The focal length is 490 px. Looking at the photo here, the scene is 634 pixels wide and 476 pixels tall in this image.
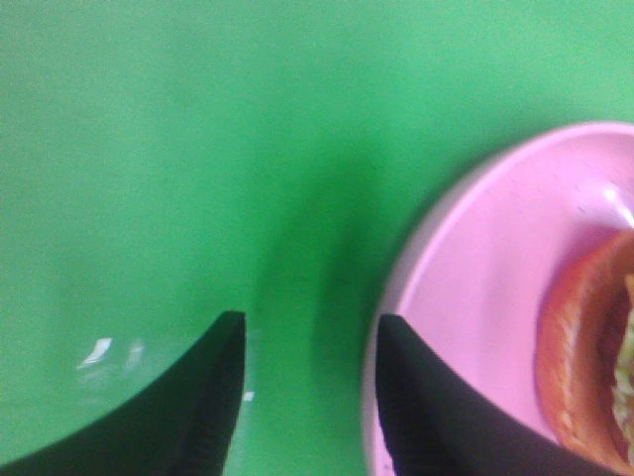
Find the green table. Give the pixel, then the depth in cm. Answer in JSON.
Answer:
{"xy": [198, 149], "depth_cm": 17.2}

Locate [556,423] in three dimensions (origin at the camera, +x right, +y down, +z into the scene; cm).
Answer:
(9.6, 8.2, 20.2)

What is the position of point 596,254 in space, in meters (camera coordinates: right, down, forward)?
(0.116, 0.014, 0.207)

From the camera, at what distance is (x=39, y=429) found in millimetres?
160

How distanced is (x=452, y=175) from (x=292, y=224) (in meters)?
0.072

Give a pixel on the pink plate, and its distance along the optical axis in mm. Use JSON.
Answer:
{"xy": [475, 268], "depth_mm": 199}

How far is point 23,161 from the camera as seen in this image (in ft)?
0.511

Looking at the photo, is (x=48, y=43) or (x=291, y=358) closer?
(x=48, y=43)

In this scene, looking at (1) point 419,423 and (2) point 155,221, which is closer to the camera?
(1) point 419,423

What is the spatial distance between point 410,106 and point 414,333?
11.8 centimetres

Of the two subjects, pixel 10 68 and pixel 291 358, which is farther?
pixel 291 358

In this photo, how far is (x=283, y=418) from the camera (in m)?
0.185

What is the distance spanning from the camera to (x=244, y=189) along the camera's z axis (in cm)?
17.8

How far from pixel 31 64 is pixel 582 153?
0.685ft

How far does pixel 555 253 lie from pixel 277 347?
124 mm

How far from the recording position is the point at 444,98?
0.670ft

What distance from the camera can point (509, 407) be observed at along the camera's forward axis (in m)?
0.209

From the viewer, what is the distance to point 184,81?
0.559ft

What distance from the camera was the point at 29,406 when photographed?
0.520 ft
